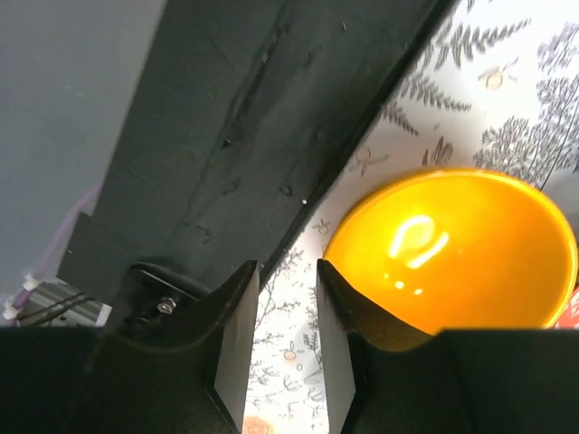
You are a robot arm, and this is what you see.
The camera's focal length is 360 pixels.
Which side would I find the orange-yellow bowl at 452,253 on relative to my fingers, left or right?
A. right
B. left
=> A
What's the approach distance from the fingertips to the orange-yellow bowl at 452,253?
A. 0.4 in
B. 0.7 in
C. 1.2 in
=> C
